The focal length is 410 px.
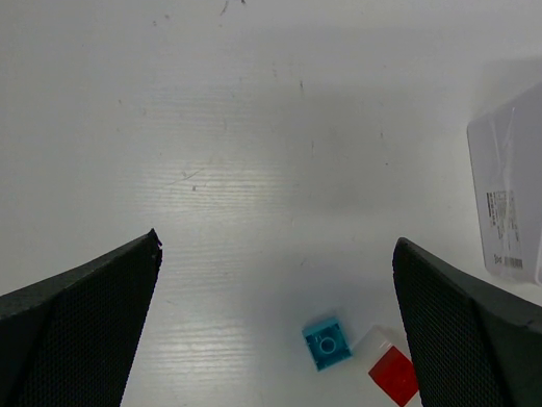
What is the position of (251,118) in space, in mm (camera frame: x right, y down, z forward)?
(-18, -77, 365)

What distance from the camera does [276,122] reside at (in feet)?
1.200

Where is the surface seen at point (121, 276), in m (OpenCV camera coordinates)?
(-0.043, 0.021, 0.120)

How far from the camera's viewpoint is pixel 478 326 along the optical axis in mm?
79

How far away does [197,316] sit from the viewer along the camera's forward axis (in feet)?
1.167

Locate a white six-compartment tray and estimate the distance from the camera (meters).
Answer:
(525, 167), 0.285 meters

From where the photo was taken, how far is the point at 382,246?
362 millimetres

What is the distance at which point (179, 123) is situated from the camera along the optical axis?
0.364 meters

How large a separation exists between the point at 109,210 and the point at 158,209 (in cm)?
4.2

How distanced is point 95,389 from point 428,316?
0.089 meters

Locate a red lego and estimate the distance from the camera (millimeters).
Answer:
(393, 375), 324 millimeters

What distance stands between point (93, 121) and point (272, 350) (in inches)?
10.02

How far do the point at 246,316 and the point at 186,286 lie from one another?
0.058m

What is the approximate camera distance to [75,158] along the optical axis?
361 mm

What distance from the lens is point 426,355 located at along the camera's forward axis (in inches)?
4.35

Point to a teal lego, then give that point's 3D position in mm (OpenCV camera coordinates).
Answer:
(325,341), at (46, 116, 342)

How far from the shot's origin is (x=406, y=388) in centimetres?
32.3
